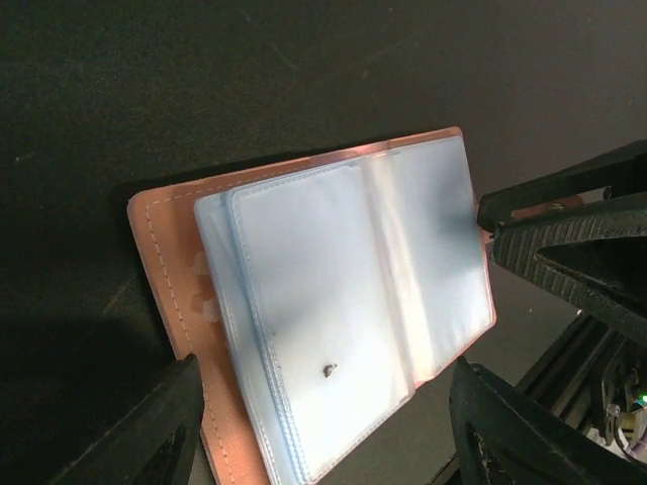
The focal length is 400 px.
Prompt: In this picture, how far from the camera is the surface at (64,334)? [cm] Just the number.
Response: 8.9

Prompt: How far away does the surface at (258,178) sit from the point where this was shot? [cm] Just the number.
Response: 11.9

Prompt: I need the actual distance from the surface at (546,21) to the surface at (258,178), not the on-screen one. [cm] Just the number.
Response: 26.5

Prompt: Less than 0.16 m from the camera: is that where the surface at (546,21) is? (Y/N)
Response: N

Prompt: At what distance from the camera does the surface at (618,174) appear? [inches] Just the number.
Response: 6.6

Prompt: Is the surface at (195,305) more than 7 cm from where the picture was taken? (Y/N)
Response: Y

